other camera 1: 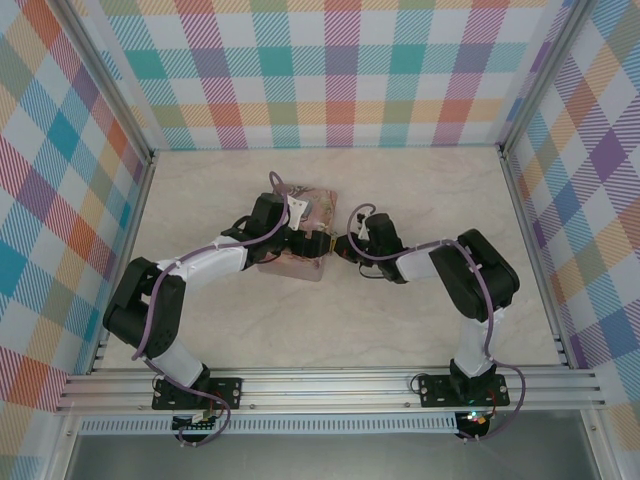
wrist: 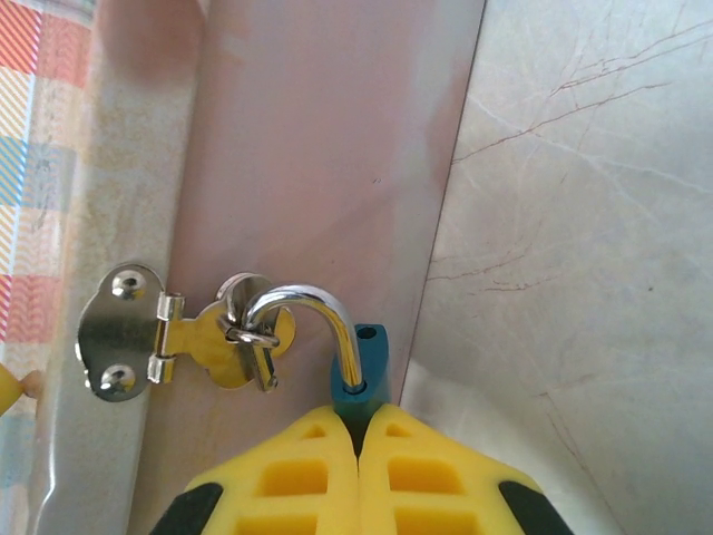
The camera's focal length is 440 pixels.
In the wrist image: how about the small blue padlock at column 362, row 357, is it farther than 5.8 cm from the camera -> yes
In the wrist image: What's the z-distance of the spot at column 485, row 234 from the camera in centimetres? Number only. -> 11.0
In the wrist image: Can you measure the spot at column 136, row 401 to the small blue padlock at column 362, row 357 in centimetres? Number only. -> 4.4
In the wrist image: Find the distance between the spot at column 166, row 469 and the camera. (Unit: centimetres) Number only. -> 9.1
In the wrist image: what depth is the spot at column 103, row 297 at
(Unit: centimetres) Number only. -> 7.0
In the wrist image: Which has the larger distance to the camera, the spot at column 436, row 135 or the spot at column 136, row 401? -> spot at column 436, row 135
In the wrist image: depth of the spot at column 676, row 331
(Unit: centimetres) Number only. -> 7.8
